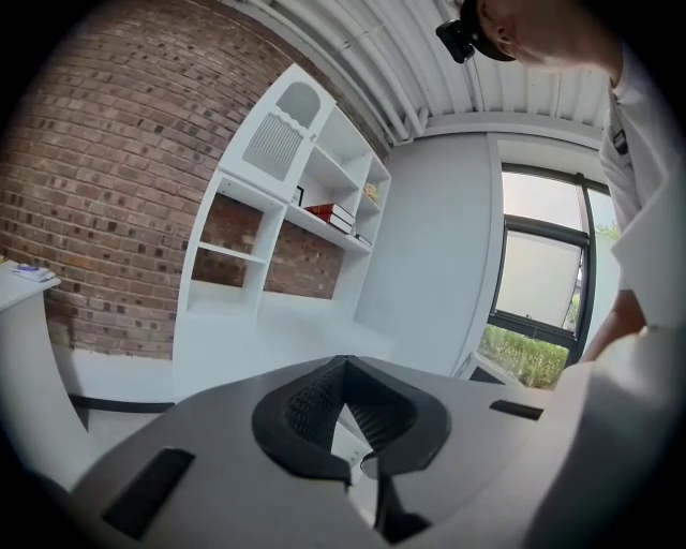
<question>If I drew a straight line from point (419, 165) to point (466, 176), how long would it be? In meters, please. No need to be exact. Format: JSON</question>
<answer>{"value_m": 0.47}</answer>
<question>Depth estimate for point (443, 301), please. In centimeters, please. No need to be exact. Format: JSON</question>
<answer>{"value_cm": 105}</answer>
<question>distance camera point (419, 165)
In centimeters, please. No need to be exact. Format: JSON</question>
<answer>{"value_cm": 133}</answer>
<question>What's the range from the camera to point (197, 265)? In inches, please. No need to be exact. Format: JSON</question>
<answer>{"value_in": 25}</answer>
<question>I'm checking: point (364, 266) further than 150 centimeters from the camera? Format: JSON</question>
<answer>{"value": false}</answer>
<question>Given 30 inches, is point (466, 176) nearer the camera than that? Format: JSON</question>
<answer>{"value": false}</answer>
